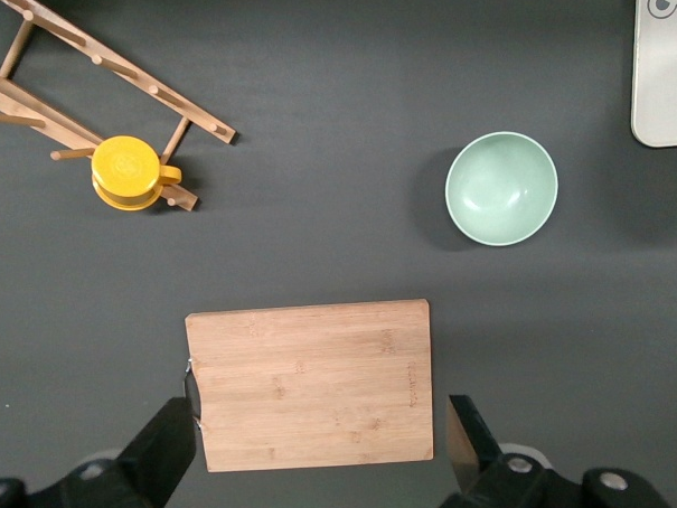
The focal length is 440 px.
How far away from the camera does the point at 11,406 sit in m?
0.632

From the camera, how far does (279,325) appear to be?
0.589m

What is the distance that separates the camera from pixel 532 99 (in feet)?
1.790

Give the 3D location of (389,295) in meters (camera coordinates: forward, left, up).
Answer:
(0.593, -0.071, -0.058)

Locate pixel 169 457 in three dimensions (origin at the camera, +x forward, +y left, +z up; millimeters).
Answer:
(130, 51, -61)

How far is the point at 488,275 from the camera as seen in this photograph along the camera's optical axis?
1.920 feet

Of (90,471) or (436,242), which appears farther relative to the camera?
(436,242)

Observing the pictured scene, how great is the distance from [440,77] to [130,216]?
44.2 cm

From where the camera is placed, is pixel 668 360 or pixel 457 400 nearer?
pixel 457 400

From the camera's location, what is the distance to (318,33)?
1.767 ft

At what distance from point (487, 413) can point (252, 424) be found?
1.113ft

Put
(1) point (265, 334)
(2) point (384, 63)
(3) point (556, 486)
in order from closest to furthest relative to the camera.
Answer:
(3) point (556, 486) → (2) point (384, 63) → (1) point (265, 334)

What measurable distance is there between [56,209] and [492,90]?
0.592 metres

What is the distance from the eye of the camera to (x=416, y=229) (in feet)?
1.894

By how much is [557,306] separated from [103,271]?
62.6cm

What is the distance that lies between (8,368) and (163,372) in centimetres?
22.2

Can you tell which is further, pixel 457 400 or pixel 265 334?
pixel 265 334

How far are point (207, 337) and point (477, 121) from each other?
458 mm

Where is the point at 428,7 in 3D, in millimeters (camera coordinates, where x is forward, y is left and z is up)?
(531, -110, 303)

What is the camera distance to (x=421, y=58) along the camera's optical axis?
541 millimetres

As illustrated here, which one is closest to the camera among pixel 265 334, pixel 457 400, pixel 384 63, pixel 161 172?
pixel 457 400

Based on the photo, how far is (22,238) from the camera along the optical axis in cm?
59.1

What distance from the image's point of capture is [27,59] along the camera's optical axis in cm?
55.1
